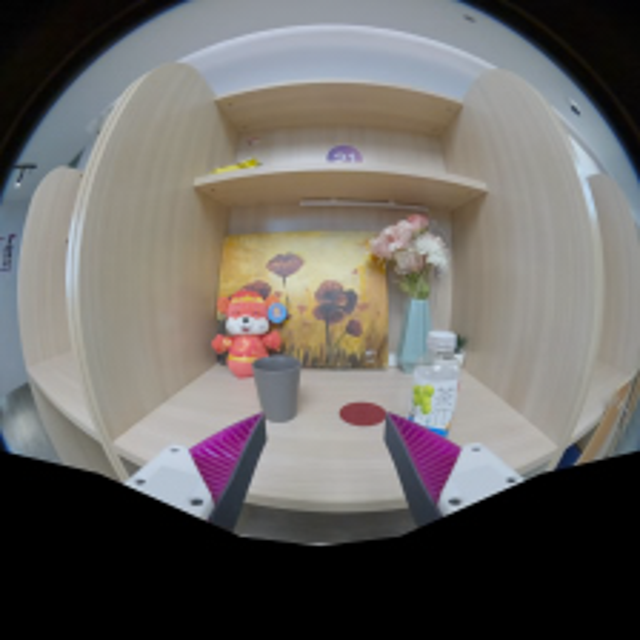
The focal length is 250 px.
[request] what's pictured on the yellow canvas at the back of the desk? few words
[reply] dark poppy-like flowers
[request] How far does the shelf @ 338,178 lie from the point of view of this shot? A rough figure will do. Don't use digits.
[reply] twenty-one inches
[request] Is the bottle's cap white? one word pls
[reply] Yes
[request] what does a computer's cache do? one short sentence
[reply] It keeps frequently used data close at hand so it can be accessed faster.
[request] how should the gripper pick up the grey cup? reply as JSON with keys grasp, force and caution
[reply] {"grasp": "close the jaws around opposite sides of the cup body", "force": "gentle", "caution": "keep it upright and don't bump the plush toy behind it"}
[request] Let me know the depth of the grey cup @ 278,387. A rough figure will do. Don't use digits.
[reply] fifteen inches
